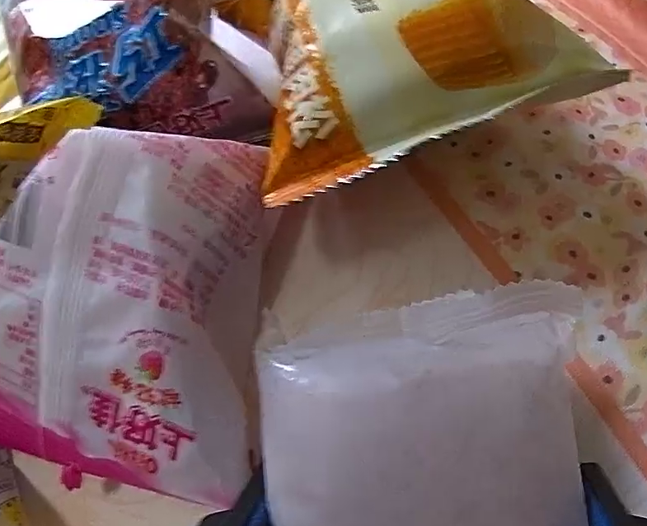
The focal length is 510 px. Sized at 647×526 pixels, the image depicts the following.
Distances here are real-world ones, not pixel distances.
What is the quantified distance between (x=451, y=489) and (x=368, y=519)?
0.64 inches

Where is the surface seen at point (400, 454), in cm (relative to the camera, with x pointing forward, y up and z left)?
(8.8, -3.5, -1.4)

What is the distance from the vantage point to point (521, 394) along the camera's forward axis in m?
0.090

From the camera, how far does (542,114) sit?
17.9cm

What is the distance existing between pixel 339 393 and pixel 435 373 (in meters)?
0.019

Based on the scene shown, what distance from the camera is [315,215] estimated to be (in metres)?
0.178

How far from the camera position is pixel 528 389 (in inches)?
3.57

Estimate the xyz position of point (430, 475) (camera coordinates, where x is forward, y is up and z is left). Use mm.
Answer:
(85, -38, -19)

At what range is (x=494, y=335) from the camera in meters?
0.100

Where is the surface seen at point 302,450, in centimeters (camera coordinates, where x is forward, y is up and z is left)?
(9.2, -3.5, 0.5)

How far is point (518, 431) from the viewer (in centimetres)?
8.6

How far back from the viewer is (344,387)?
0.097 meters

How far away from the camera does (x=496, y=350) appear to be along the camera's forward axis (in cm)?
9.7

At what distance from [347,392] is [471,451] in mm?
26

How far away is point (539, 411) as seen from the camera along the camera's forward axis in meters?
0.088
